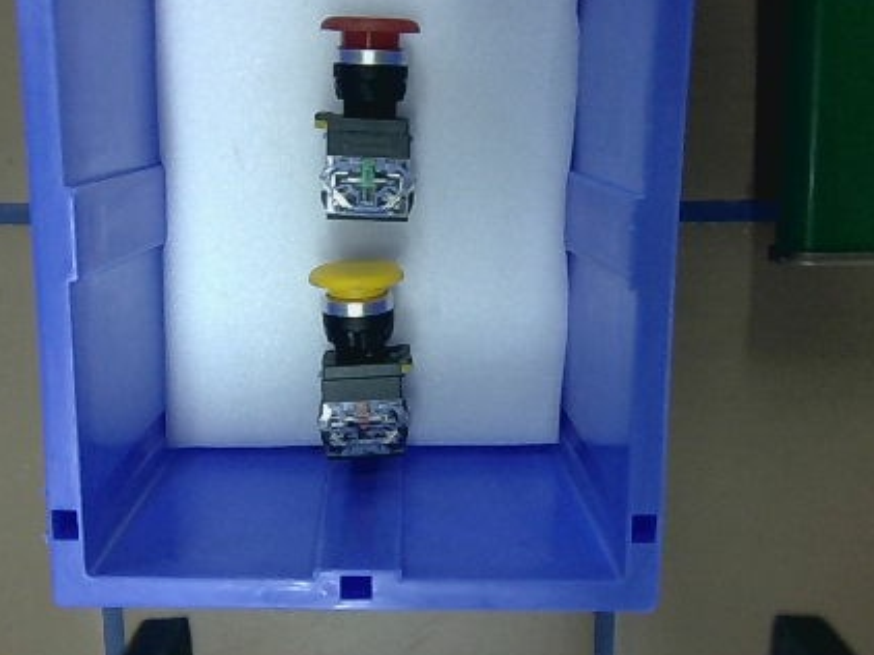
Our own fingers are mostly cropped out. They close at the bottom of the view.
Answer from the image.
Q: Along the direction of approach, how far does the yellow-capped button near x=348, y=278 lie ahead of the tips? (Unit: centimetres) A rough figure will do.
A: 23 centimeters
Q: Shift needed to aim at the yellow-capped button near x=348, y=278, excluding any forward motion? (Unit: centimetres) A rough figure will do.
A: left: 4 centimeters, up: 4 centimeters
